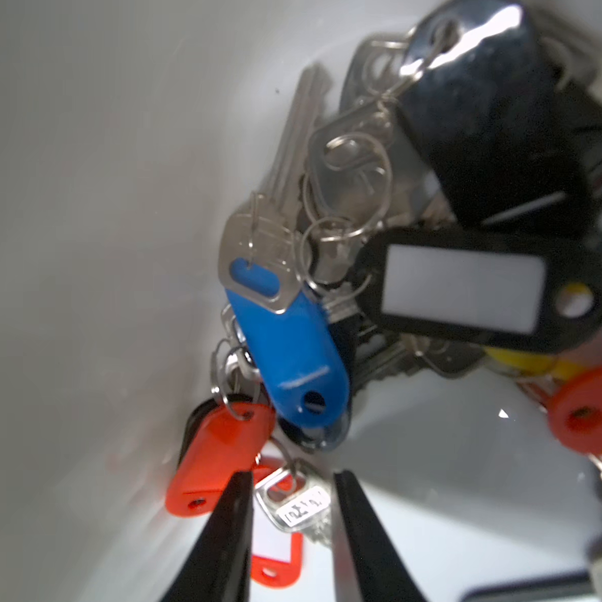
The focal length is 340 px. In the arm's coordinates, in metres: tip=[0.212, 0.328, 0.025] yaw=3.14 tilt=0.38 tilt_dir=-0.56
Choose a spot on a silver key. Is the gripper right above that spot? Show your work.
Silver key: at (299, 506)
Where the gripper would land: (291, 463)
Offset right in the image ≈ 0.003 m
Offset up in the image ≈ -0.015 m
Image right, in the arm's axes = (cos(yaw), sin(yaw)) = (cos(3.14), sin(3.14)) = (-1.000, 0.002)
Image up, in the arm's axes = (-sin(yaw), cos(yaw)) = (-0.002, -1.000)
Move = offset right · image right + offset up · image up = 0.003 · (-1.000, 0.002) + (-0.015) · (-0.002, -1.000) = (-0.003, 0.015) m
Goal = tip + move = (0.212, 0.328) + (-0.003, 0.015) = (0.209, 0.343) m
Length of the move = √((-0.003)² + 0.015²) = 0.015 m
Lined up (within 0.02 m)? 0.015 < 0.02, so yes
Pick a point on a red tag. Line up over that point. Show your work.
Red tag: at (218, 458)
Where the gripper would land: (291, 463)
Offset right in the image ≈ -0.019 m
Offset up in the image ≈ 0.006 m
Image right, in the arm's axes = (cos(yaw), sin(yaw)) = (cos(3.14), sin(3.14)) = (-1.000, 0.002)
Image up, in the arm's axes = (-sin(yaw), cos(yaw)) = (-0.002, -1.000)
Move = offset right · image right + offset up · image up = -0.019 · (-1.000, 0.002) + 0.006 · (-0.002, -1.000) = (0.019, -0.006) m
Goal = tip + move = (0.212, 0.328) + (0.019, -0.006) = (0.231, 0.322) m
Length of the move = √(0.019² + (-0.006)²) = 0.01992 m
Lined up before moving (within 0.02 m)? 0.01992 < 0.02, so yes
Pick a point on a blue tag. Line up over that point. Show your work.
Blue tag: at (286, 358)
Where the gripper would land: (291, 463)
Offset right in the image ≈ 0.000 m
Offset up in the image ≈ 0.036 m
Image right, in the arm's axes = (cos(yaw), sin(yaw)) = (cos(3.14), sin(3.14)) = (-1.000, 0.002)
Image up, in the arm's axes = (-sin(yaw), cos(yaw)) = (-0.002, -1.000)
Move = offset right · image right + offset up · image up = 0.000 · (-1.000, 0.002) + 0.036 · (-0.002, -1.000) = (0.000, -0.036) m
Goal = tip + move = (0.212, 0.328) + (0.000, -0.036) = (0.212, 0.292) m
Length of the move = √(0.000² + (-0.036)²) = 0.036 m
Lined up before moving (within 0.02 m)? 0.036 ≥ 0.02, so no
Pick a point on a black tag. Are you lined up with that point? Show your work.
Black tag: at (465, 294)
Where the gripper would land: (291, 463)
Offset right in the image ≈ 0.039 m
Offset up in the image ≈ 0.055 m
Image right, in the arm's axes = (cos(yaw), sin(yaw)) = (cos(3.14), sin(3.14)) = (-1.000, 0.002)
Image up, in the arm's axes = (-sin(yaw), cos(yaw)) = (-0.002, -1.000)
Move = offset right · image right + offset up · image up = 0.039 · (-1.000, 0.002) + 0.055 · (-0.002, -1.000) = (-0.039, -0.055) m
Goal = tip + move = (0.212, 0.328) + (-0.039, -0.055) = (0.173, 0.273) m
Length of the move = √((-0.039)² + (-0.055)²) = 0.067 m
Lined up (within 0.02 m)? 0.067 ≥ 0.02, so no
